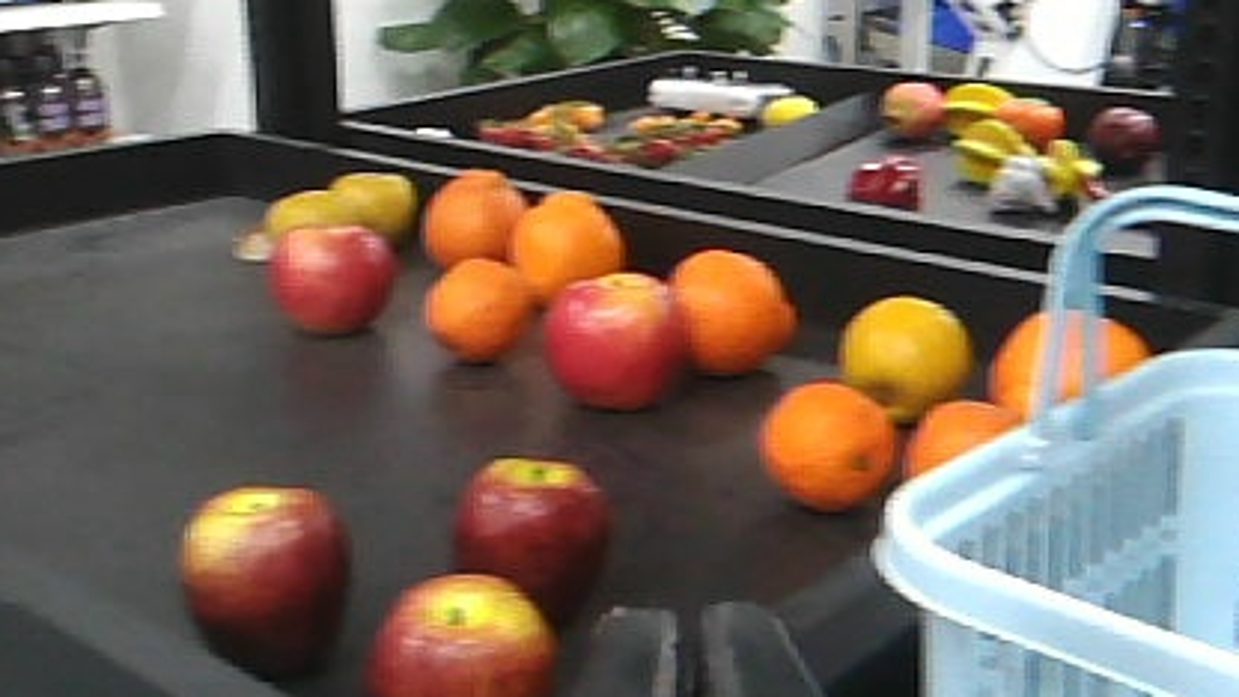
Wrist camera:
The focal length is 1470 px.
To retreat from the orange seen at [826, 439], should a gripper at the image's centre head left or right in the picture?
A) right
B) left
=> B
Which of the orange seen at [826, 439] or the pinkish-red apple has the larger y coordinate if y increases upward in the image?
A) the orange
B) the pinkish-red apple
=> A
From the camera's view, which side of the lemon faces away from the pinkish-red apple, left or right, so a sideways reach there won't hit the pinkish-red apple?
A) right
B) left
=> A
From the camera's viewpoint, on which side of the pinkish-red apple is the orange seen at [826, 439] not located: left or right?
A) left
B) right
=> A
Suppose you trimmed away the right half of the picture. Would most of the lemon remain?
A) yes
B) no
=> B
